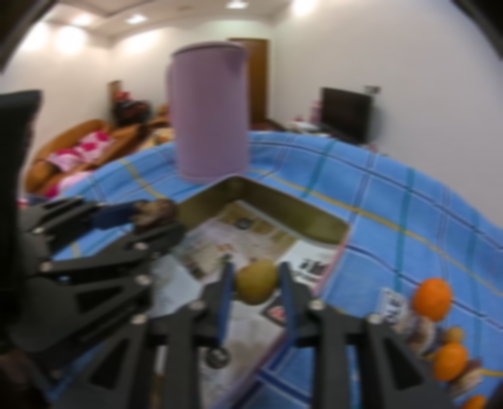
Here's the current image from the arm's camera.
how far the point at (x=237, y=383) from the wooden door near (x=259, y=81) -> 459.7 centimeters
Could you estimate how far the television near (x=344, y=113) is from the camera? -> 157.8 centimeters
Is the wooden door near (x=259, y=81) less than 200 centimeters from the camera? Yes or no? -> No
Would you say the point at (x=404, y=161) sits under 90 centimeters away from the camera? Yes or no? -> No
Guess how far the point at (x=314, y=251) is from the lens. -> 18.8 centimeters
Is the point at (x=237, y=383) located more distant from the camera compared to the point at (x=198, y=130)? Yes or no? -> No
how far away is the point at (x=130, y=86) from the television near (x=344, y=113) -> 413.8 centimeters
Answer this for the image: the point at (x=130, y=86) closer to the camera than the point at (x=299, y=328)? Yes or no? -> No
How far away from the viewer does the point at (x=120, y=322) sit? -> 6.1 centimeters
